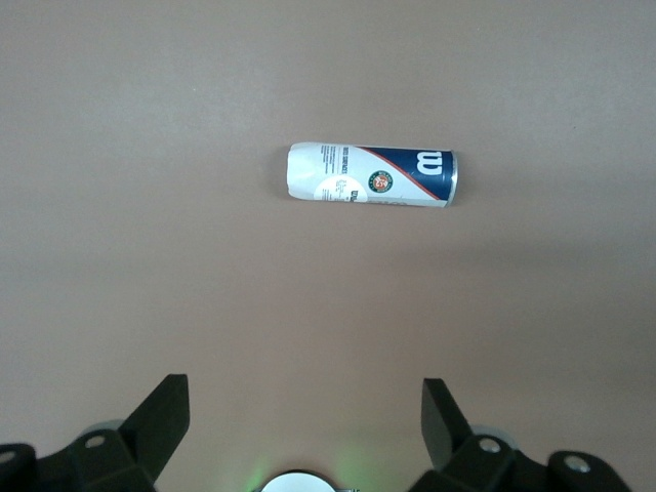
Q: How far from the surface at (240, 178) is the surface at (305, 417)? Measure in millimetres.
A: 412 mm
Q: How far from the surface at (469, 163) is the surface at (495, 70)? Measure in millimetres.
A: 124 mm
Q: How far from the surface at (86, 147) is the surface at (546, 274)? Measure in millimetres.
A: 703 mm
Q: Depth estimate for the surface at (469, 163), please. Measure in millimetres.
A: 556 mm
Q: Which sits in front relative to the camera, the surface at (240, 178) or the surface at (42, 410)?
A: The surface at (240, 178)
Q: Guess how far the surface at (495, 70) is from the lens. Measure in millimetres.
A: 523 mm
Q: Depth estimate for the surface at (305, 417), please. Measure in millimetres.
A: 677 mm
Q: The surface at (86, 147) — depth? Measure in millimetres.
A: 567 mm
